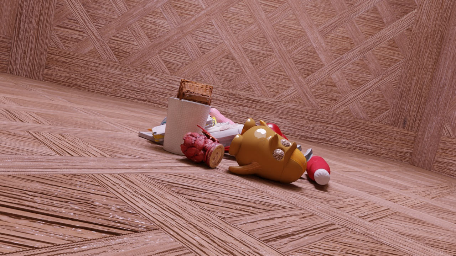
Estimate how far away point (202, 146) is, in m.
0.862
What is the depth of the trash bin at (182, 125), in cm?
101.4
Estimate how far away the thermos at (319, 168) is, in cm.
104.1
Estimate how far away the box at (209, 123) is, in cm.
110.4
